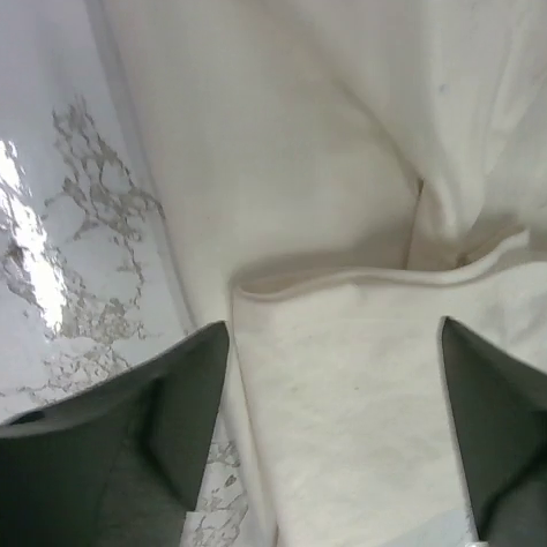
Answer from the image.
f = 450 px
How far do I shift left or right to line up with the cloth located at (345,132) (inches)? Answer in JSON. Use signs: + is right.
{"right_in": 0.2}
What distance is the cloth located at (345,132) from the camera at (inches)? Answer in JSON.
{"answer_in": 7.6}
